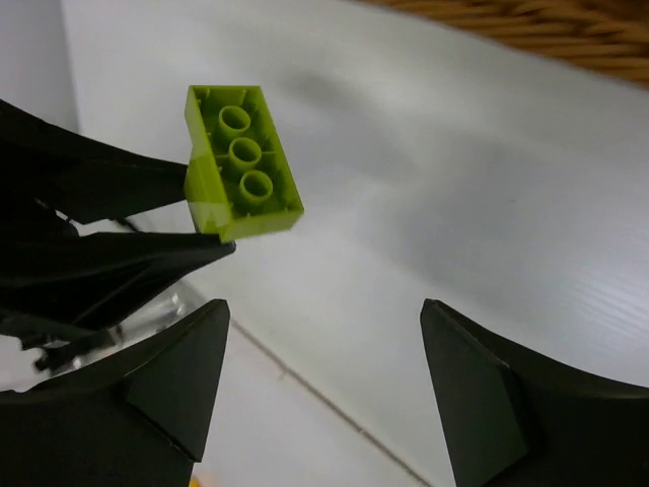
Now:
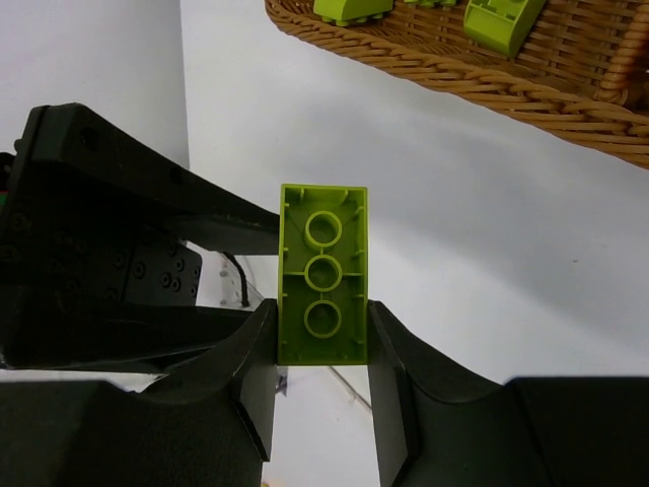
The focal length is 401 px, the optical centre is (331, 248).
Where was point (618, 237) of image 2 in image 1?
[555, 172]
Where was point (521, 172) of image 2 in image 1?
[456, 109]
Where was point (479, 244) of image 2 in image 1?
[412, 192]
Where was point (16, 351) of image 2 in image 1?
moved
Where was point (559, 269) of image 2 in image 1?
[496, 211]
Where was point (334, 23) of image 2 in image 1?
out of view
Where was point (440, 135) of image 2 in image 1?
[368, 73]
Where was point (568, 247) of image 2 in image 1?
[505, 186]
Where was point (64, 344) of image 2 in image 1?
moved
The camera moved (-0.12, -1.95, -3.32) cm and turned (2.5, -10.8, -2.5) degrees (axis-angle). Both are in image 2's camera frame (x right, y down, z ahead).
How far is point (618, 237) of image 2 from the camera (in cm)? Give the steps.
Match in image 1: (555, 172)
Lens distortion: small
Corrected for the turn = (555, 172) rotated by (-2.5, 10.8, 2.5) degrees = (668, 194)
Disparity in x = 668 - 618 = 50 px
Pixels from centre = 668 - 331 = 337 px
Depth = (focal length * move right - pixels from centre * move ahead) / disparity = (401 * (-0.12) - 337 * (-3.32)) / 50 = (-48.12 - (-1118.84)) / 50 = 1070.72 / 50 = 21.4 cm
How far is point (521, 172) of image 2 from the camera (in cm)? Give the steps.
Match in image 1: (456, 109)
Lens distortion: small
Corrected for the turn = (456, 109) rotated by (-2.5, 10.8, 2.5) degrees = (549, 125)
Disparity in y = 125 - 172 = -47 px
Pixels from centre = 125 - 248 = -123 px
Depth = (focal length * move down - pixels from centre * move ahead) / disparity = (401 * (-1.95) - (-123) * (-3.32)) / (-47) = (-781.95 - 408.36) / (-47) = -1190.31 / (-47) = 25.3 cm
